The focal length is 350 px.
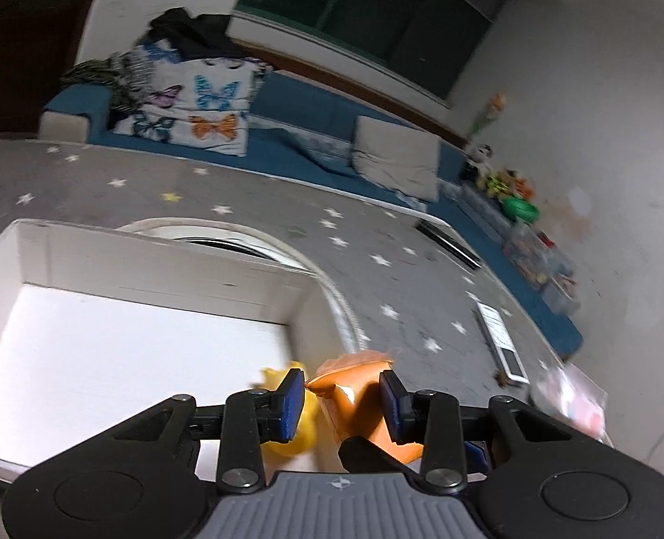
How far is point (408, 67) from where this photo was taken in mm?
2565

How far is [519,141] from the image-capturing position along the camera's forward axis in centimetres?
218.9

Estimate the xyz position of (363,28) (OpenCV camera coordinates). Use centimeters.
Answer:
(23.1, -191.3, 227.3)

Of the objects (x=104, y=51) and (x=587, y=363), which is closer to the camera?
(x=104, y=51)

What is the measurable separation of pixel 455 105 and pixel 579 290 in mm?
1950

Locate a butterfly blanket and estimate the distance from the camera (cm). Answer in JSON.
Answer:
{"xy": [199, 100], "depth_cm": 134.1}

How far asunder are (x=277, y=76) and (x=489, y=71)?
1941 millimetres

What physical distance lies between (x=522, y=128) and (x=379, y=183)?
129.2 cm

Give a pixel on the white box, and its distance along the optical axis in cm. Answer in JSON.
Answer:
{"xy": [162, 264], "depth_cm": 26.5}

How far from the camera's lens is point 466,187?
233.5 cm

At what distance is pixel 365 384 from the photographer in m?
0.15

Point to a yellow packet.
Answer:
[293, 437]

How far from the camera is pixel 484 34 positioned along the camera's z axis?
2.46m

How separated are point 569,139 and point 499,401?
2.52 m

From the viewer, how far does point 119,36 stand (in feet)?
4.16

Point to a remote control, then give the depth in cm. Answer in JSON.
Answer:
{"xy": [502, 344], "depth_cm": 47.8}

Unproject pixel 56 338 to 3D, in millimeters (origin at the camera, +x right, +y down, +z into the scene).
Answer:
(-222, 50, 211)

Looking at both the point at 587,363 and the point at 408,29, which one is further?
the point at 408,29

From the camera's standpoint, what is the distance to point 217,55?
131.0 cm

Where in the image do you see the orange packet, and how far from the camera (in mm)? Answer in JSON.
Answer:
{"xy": [364, 400], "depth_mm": 149}

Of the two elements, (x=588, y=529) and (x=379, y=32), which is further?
(x=379, y=32)

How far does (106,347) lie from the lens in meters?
0.23
